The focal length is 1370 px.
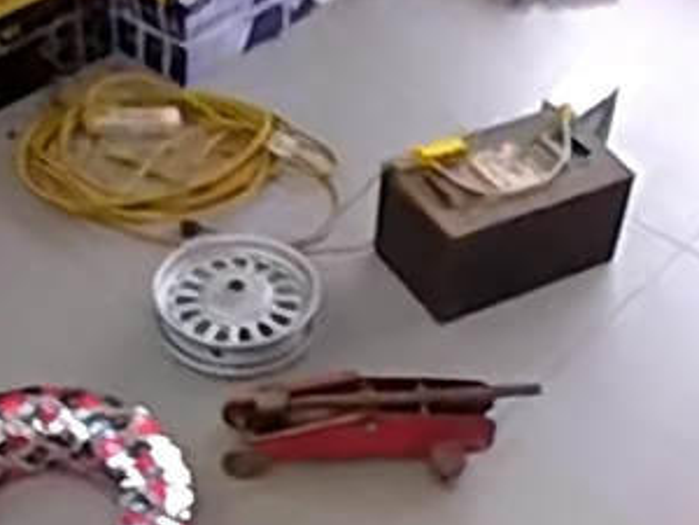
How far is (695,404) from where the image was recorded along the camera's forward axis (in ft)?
8.134

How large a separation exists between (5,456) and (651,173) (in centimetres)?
139.6

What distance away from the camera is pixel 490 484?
2490 millimetres

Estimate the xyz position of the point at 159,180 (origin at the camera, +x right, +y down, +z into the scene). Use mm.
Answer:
(-381, -162, 2790)

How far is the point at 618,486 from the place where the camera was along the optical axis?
8.118 feet

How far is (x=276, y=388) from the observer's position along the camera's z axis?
233.2 cm

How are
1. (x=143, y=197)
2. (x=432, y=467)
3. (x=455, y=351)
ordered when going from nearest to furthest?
(x=432, y=467) < (x=455, y=351) < (x=143, y=197)

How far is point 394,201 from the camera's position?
2389 mm

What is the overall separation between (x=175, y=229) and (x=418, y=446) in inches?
30.63

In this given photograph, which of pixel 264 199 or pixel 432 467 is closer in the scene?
pixel 432 467

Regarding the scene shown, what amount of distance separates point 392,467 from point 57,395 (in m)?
0.552

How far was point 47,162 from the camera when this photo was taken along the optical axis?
2.801 m

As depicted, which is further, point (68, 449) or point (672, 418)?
point (672, 418)

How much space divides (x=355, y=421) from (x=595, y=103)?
103.1 centimetres

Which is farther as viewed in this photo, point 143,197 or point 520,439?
point 143,197

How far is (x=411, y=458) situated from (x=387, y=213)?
446mm

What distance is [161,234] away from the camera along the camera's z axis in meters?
2.705

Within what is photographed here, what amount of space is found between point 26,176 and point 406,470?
1.072 m

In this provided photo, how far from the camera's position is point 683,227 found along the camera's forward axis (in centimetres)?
267.7

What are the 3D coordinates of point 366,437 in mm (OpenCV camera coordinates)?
(28, 279, 2176)

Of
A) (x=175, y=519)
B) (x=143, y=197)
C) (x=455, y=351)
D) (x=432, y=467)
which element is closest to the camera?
(x=175, y=519)

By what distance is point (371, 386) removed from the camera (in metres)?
2.237

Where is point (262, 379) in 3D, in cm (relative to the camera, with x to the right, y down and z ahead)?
(-15.1, 20.2, 237.5)
